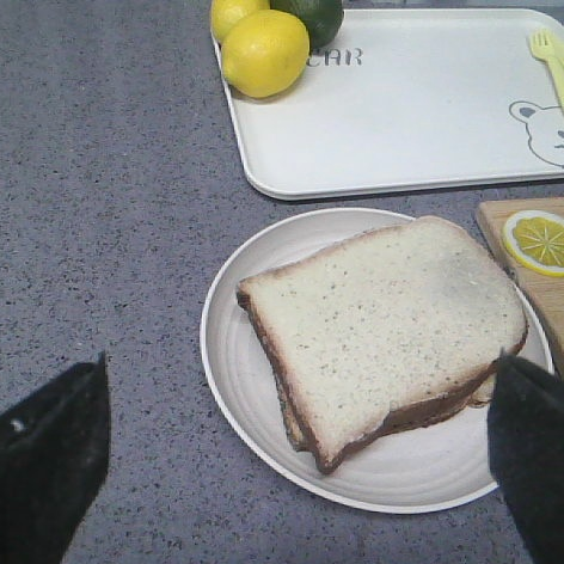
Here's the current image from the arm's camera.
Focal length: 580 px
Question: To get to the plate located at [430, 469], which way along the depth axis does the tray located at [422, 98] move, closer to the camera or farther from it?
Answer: Closer

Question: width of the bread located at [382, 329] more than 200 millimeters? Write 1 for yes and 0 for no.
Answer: 0

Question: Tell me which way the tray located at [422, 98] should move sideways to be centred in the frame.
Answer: Left

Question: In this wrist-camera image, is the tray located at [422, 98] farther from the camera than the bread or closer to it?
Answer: Farther

